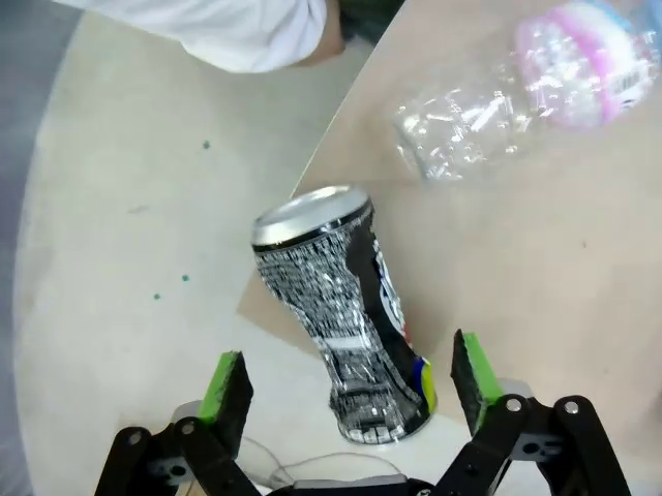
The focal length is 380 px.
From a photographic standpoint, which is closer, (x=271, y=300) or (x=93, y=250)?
(x=271, y=300)

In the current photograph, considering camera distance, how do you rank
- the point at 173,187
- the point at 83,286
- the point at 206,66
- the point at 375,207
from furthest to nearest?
the point at 83,286 → the point at 173,187 → the point at 206,66 → the point at 375,207

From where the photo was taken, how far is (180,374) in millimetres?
1302

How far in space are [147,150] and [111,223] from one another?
298 mm

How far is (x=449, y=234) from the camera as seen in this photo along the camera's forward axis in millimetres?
178

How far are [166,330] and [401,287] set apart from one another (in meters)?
1.260

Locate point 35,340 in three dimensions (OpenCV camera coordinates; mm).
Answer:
(-1402, 412, 1352)

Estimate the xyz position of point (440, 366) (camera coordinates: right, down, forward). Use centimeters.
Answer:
(6.1, 6.4, 20.0)

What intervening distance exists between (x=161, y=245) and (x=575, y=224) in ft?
3.919

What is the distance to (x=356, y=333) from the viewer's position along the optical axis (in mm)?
149

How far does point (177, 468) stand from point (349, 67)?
102.5cm

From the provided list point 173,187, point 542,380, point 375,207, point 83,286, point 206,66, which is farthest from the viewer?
point 83,286

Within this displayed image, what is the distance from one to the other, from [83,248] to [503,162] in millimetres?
1426

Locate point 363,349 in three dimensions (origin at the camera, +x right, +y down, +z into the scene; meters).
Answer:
(0.013, 0.040, 0.152)

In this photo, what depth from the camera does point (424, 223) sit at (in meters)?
0.178

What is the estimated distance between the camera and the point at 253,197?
1.078 meters

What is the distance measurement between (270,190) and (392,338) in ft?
3.136

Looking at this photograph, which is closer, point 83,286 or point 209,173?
point 209,173

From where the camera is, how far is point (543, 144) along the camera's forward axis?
0.529 ft

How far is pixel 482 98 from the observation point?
15.8 centimetres

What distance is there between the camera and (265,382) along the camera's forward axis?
1277 mm

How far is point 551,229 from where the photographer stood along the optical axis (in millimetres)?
173

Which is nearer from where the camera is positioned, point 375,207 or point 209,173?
point 375,207
